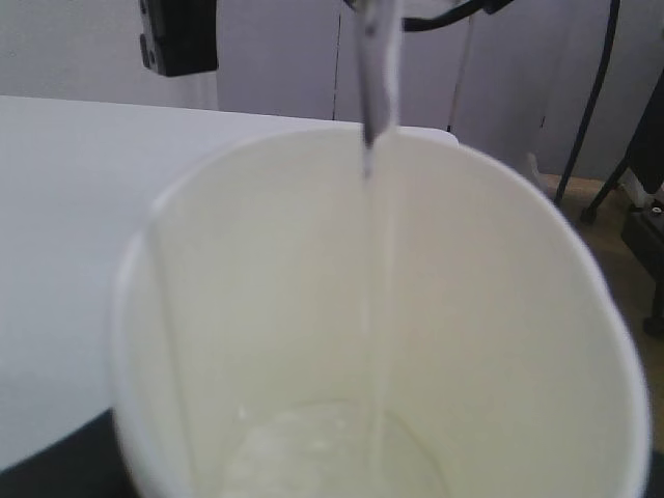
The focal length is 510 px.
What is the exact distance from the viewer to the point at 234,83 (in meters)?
1.546

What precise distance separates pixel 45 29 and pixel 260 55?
2.685 ft

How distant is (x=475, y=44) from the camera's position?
5.203 ft

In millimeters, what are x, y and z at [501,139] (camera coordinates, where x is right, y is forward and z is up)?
(600, 1813, 327)

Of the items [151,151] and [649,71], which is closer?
[151,151]

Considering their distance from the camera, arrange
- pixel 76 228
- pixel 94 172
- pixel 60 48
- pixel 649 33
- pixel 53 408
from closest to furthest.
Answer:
pixel 53 408 → pixel 76 228 → pixel 94 172 → pixel 60 48 → pixel 649 33

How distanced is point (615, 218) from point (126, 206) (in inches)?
74.15

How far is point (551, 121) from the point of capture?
180.0 cm

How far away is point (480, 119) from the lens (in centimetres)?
175.0

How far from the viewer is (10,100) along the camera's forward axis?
591 millimetres

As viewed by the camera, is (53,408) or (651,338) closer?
(53,408)

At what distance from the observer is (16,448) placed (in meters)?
0.245

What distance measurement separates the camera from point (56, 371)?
0.926ft

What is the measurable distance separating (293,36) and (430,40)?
0.414 metres

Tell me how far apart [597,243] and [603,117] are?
1.504 feet

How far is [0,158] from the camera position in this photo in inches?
18.82

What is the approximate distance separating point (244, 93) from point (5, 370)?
4.540 ft

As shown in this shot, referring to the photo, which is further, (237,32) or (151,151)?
(237,32)

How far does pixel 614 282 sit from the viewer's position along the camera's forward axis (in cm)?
157.1

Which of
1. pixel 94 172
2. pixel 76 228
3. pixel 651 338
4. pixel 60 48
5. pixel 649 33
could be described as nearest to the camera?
pixel 76 228

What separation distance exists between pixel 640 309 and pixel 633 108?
758 millimetres

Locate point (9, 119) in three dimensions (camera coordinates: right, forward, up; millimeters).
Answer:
(-342, 548, 119)

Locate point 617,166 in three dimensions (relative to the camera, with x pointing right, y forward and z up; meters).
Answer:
(0.988, 1.781, 0.227)
